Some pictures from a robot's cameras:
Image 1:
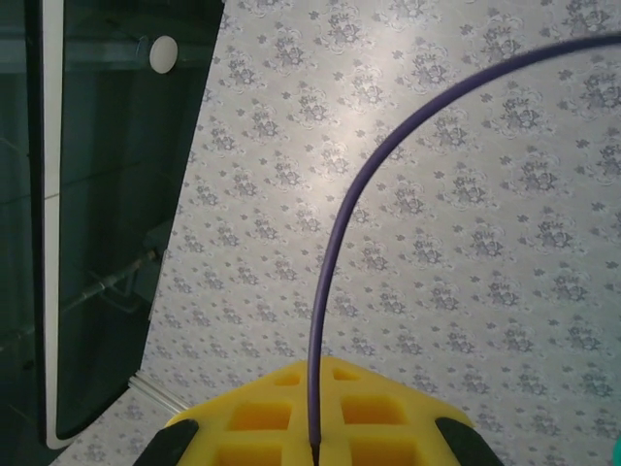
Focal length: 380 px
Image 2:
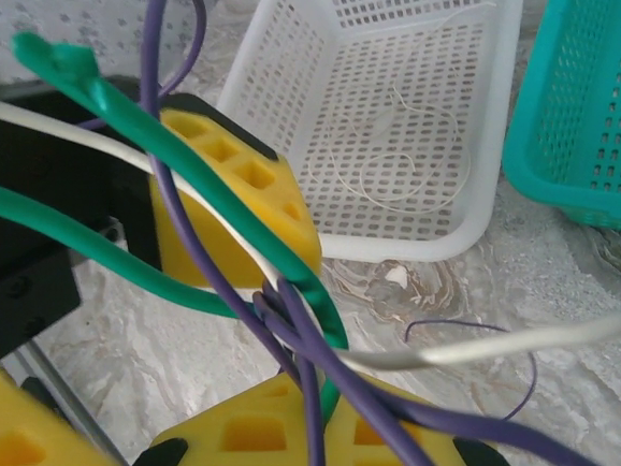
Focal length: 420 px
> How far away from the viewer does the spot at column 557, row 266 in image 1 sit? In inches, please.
About 21.0 inches.
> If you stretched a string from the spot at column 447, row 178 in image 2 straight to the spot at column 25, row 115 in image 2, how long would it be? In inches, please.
roughly 13.4 inches
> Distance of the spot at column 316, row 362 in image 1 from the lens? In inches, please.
I'd estimate 3.1 inches.
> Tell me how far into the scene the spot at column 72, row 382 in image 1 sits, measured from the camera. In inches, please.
It's 142.9 inches away.
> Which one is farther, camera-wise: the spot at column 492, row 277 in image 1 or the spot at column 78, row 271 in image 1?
The spot at column 78, row 271 in image 1.
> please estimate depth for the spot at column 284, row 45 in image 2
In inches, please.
18.3 inches from the camera.
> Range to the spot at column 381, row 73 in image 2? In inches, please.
The camera is 18.4 inches from the spot at column 381, row 73 in image 2.
